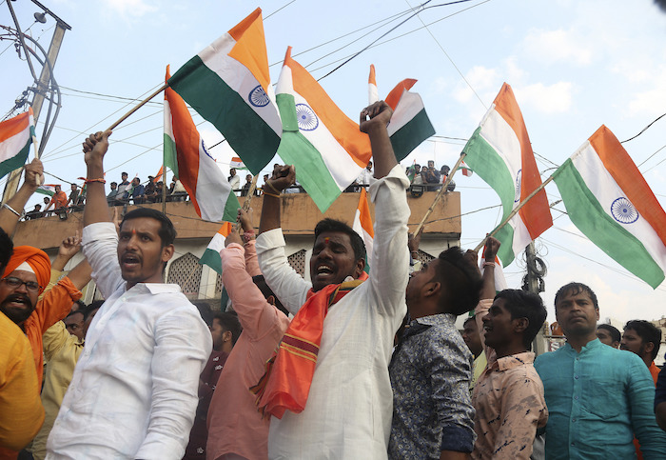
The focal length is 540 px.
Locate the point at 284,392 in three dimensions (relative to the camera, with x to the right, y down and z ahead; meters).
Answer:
(-0.17, 0.56, 1.84)

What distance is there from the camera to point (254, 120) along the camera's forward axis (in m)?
3.74

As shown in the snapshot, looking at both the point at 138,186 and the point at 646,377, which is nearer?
the point at 646,377

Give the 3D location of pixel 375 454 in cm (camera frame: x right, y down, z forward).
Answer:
(14, 75, 178)

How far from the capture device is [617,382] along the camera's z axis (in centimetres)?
304

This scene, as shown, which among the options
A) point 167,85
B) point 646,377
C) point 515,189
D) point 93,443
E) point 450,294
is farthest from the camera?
point 515,189

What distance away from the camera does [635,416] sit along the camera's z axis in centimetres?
294

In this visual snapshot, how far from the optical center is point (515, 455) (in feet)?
7.66

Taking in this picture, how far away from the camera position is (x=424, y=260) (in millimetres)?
14500

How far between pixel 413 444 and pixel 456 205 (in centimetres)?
1283

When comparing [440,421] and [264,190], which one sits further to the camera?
[264,190]

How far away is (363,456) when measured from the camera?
1.74 m

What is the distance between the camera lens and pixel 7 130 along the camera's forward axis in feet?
15.9

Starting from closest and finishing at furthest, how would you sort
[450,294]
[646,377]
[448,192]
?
[450,294], [646,377], [448,192]

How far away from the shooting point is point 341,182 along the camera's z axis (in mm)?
4238

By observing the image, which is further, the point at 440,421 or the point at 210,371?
the point at 210,371

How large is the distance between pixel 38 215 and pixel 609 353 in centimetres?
1862

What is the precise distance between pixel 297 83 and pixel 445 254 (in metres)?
2.69

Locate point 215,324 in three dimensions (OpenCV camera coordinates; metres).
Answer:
(-0.99, 0.79, 4.51)

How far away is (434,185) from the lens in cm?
1438

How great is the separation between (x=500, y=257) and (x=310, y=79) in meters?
2.48

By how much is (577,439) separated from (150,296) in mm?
2384

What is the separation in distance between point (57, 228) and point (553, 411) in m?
17.0
